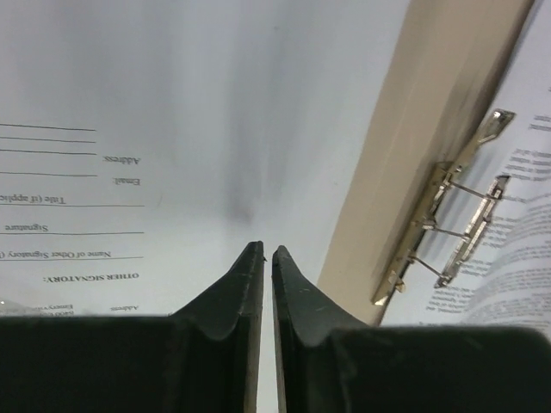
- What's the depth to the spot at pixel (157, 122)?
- 136mm
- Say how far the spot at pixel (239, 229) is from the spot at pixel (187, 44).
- 83mm
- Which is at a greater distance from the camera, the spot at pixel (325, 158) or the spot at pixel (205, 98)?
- the spot at pixel (325, 158)
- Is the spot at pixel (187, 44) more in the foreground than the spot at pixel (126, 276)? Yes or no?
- yes
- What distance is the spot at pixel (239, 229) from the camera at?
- 173mm
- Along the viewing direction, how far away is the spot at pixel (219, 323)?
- 74mm
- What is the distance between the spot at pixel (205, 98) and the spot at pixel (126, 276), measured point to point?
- 89mm
